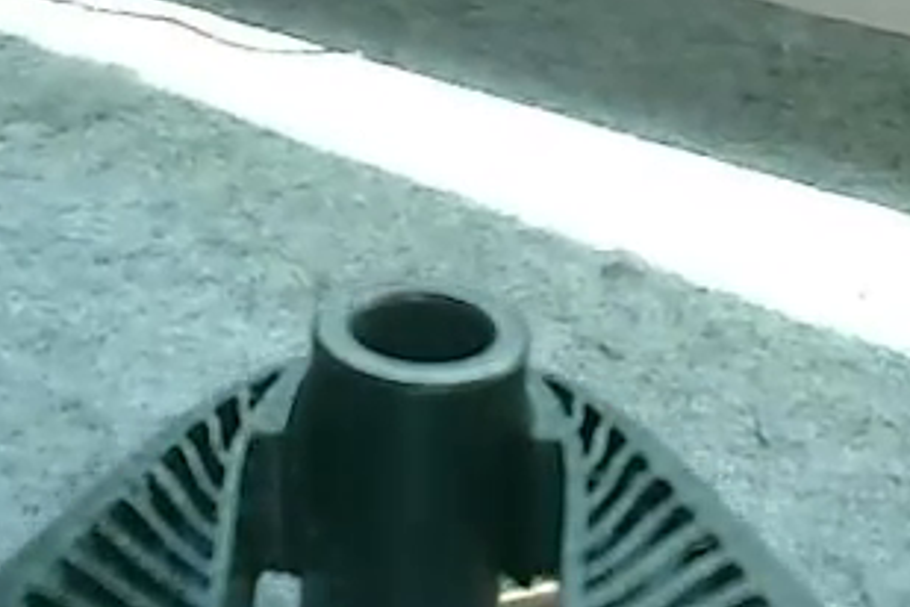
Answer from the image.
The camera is 216 millimetres above the floor.
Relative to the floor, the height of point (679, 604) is 139 millimetres.
